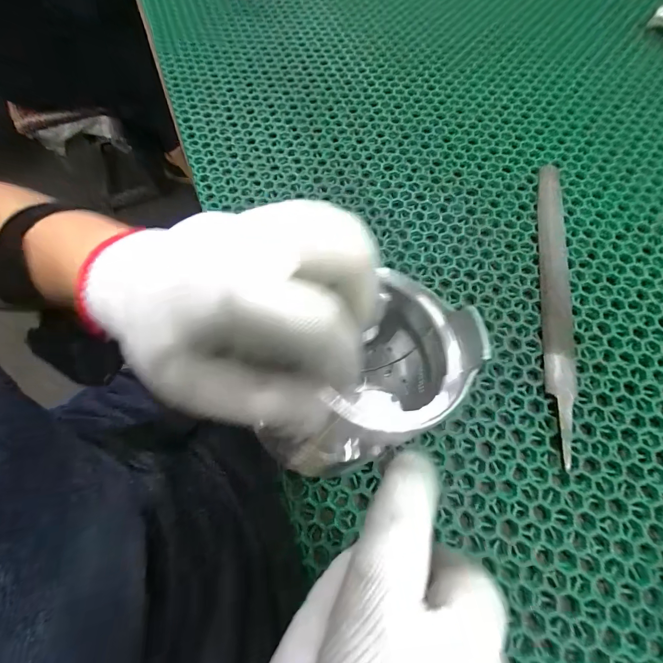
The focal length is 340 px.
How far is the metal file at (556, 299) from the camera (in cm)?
24.9
